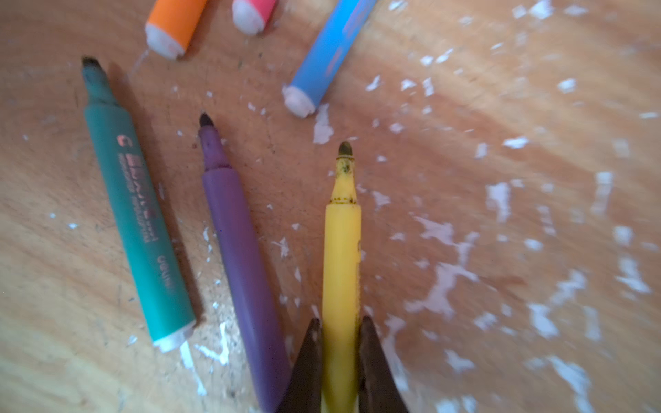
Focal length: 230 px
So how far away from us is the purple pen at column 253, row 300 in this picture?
9.6 centimeters.

